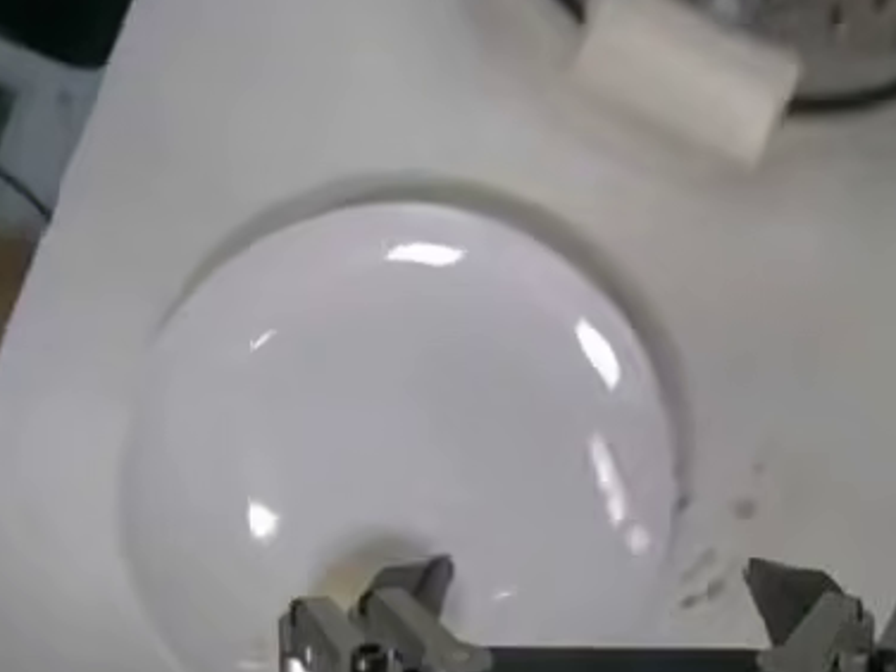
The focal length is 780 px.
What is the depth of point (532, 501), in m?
0.456
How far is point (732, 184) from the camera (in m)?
0.479
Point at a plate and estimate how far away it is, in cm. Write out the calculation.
Position in the image: (413, 399)
Endpoints: (127, 496), (660, 389)
Span in the image = √((660 - 127)² + (496 - 389)²) = 544 px
True span ≈ 30.3 cm
Depth = focal length · true span / span in the image = 780 · 30.3 / 544 = 43.4 cm
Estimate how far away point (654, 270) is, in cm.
46.8
